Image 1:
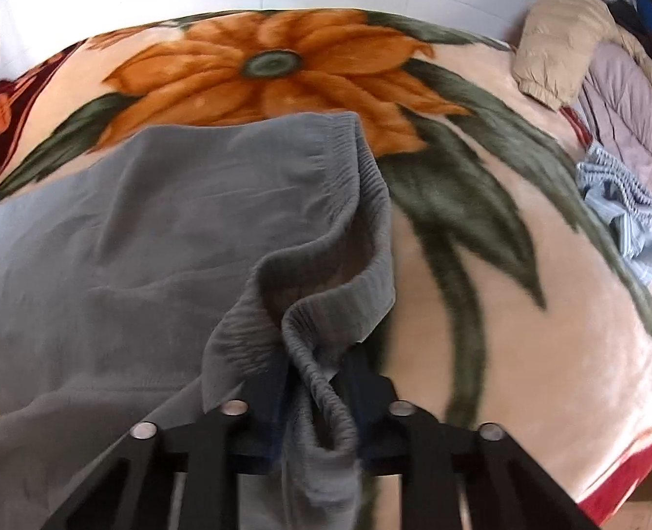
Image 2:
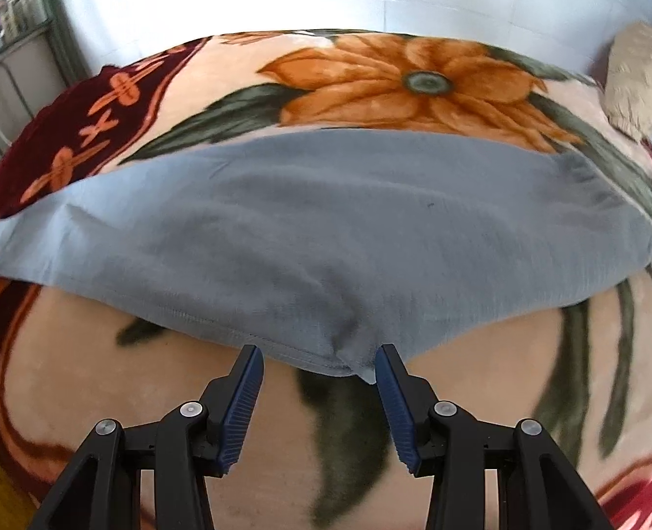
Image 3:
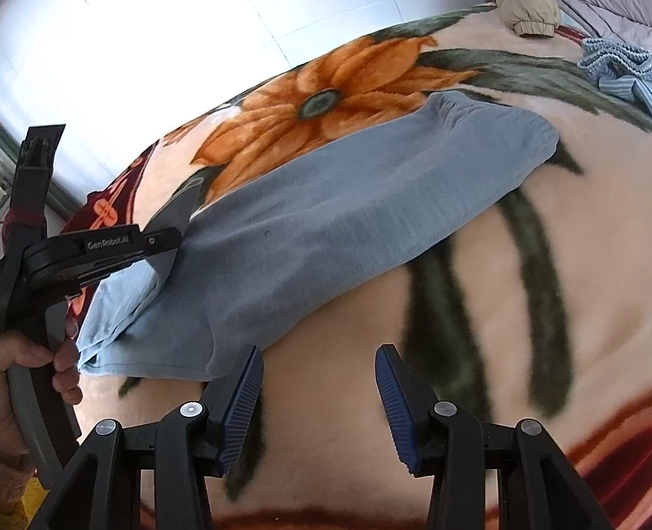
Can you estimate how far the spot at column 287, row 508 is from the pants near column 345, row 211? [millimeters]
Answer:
193
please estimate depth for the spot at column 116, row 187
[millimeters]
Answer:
641
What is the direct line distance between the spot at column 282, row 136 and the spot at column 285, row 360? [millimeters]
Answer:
369
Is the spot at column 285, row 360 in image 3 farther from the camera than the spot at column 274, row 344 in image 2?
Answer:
yes
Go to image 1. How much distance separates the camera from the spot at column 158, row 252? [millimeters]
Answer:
160
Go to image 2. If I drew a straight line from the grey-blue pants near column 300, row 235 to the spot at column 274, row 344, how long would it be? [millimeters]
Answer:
75
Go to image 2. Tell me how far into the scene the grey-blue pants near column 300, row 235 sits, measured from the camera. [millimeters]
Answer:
195
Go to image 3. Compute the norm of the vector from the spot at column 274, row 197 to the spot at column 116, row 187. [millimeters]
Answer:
634
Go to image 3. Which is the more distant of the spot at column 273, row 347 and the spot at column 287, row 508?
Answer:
spot at column 273, row 347
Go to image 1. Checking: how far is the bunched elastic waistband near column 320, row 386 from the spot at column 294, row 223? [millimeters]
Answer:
106
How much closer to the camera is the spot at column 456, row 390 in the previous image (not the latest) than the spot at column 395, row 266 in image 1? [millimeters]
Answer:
32
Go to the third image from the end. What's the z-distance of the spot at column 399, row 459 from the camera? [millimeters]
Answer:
62
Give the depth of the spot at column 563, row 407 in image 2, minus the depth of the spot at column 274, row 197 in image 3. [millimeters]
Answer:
-160
